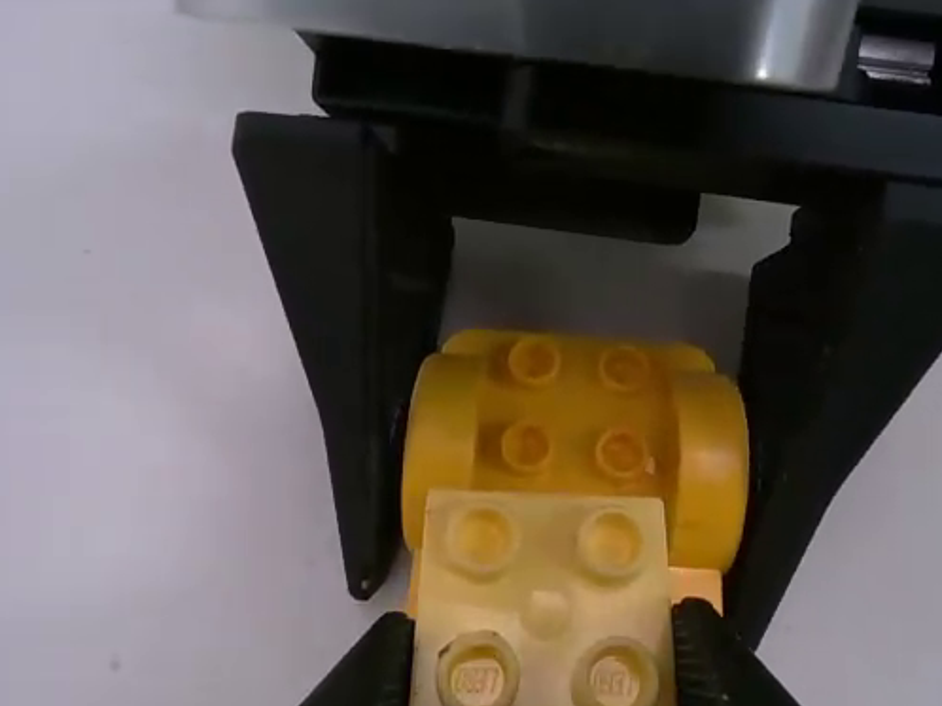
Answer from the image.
Based on the wrist camera, what up or down move of the end effector aligns it with the pale yellow two-by-two brick at (543, 612)? A rough figure will do.
=> Go 6 millimetres up.
For this image, determine the depth of the pale yellow two-by-two brick at (543, 612). A rough figure will do.
=> Depth: 93 millimetres.
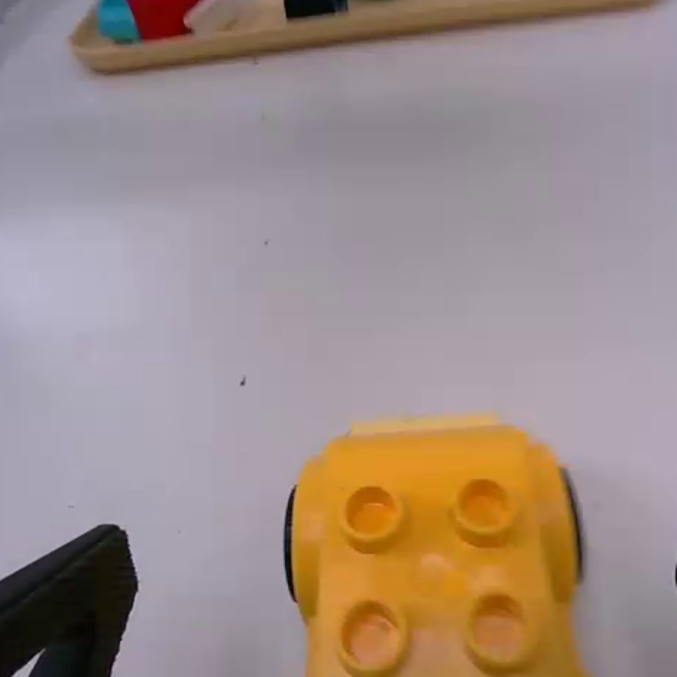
For this image, determine the depth of the yellow car at (434, 580). A rough figure will do.
=> Depth: 80 millimetres.
